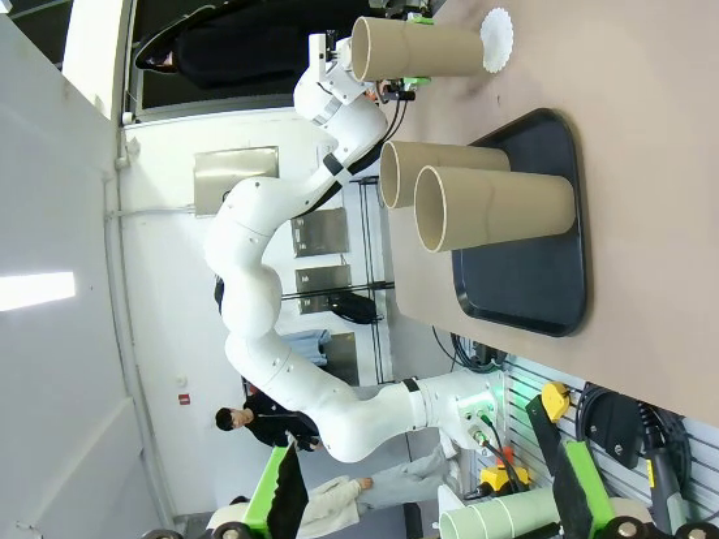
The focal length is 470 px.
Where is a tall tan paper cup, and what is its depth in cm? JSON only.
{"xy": [464, 207], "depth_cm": 42.4}
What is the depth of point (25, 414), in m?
1.82
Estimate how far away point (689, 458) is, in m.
0.52
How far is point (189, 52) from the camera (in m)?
1.92
